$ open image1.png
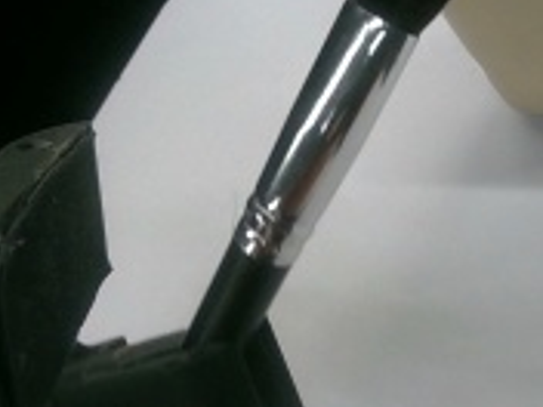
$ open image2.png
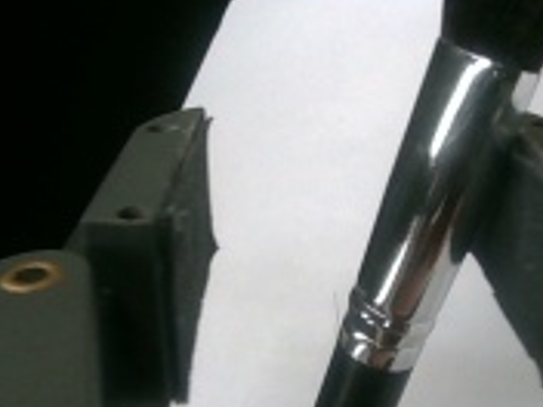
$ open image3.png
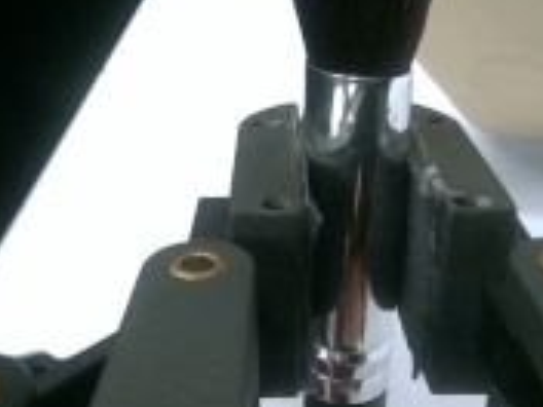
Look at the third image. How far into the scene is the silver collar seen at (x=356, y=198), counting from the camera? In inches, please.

About 3.6 inches

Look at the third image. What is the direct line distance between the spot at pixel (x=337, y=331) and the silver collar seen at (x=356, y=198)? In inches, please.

About 0.8 inches

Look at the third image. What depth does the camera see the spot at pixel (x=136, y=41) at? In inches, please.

About 20.6 inches

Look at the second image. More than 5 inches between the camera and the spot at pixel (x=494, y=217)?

No

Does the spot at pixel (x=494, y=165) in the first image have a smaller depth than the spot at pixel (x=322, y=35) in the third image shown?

No

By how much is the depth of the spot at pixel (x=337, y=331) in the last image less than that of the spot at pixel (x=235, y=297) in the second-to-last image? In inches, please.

10.1 inches

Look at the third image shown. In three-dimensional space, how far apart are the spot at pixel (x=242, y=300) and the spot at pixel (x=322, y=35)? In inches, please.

About 1.5 inches

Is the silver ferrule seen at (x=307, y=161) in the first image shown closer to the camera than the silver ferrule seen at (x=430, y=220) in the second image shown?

No

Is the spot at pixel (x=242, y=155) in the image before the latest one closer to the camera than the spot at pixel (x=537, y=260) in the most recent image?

No

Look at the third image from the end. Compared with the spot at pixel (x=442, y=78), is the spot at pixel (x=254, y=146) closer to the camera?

No

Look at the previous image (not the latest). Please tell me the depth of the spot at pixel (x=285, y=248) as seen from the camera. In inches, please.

About 13.5 inches

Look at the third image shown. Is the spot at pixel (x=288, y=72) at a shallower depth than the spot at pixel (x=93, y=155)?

Yes

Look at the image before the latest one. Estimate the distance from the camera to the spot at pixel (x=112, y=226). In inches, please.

About 3.1 inches

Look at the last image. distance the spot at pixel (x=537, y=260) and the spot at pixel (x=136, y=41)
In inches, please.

About 19.2 inches

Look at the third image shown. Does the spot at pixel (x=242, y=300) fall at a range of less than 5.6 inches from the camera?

Yes

